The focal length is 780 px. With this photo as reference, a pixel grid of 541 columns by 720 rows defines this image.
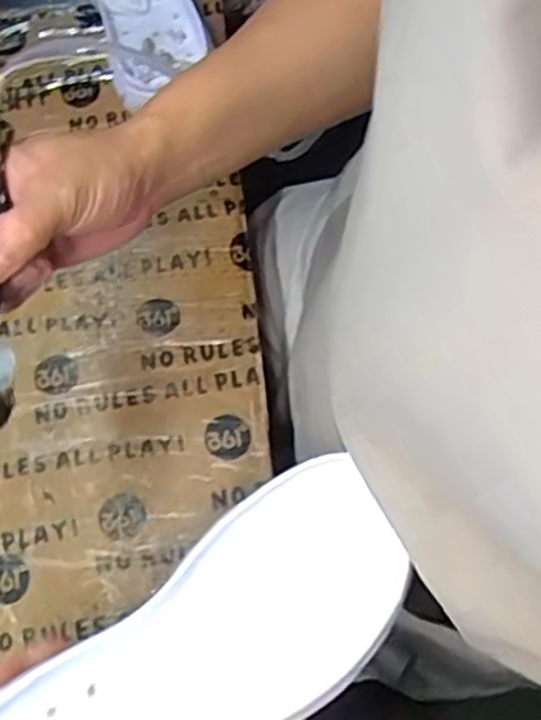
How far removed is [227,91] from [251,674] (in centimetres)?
30.7

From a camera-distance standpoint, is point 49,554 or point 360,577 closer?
point 360,577

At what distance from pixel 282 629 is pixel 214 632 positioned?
0.035 metres

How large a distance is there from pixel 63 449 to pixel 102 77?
1.042ft

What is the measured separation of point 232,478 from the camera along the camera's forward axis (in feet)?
1.883

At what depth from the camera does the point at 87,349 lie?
1.957 ft

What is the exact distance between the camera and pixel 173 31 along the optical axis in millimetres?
634

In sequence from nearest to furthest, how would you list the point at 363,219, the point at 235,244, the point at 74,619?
the point at 363,219, the point at 74,619, the point at 235,244

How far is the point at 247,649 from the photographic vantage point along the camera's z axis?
1.356 feet

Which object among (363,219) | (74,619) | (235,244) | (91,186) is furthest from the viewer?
(235,244)

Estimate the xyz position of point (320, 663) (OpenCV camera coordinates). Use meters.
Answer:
(0.024, 0.150, 0.408)

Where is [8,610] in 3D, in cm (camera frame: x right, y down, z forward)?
(-18.5, 17.5, 55.5)

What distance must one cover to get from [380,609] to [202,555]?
0.095 meters

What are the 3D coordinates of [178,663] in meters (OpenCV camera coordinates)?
(-0.047, 0.153, 0.410)

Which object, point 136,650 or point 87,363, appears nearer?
point 136,650

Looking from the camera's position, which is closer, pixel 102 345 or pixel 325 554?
pixel 325 554

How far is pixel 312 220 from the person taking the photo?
66.7cm

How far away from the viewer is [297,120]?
45.3 cm

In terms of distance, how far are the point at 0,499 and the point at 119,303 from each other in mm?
169

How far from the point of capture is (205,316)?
1.980 ft

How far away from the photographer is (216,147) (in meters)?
0.433

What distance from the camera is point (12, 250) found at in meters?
0.347

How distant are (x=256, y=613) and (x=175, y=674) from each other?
5.0 cm
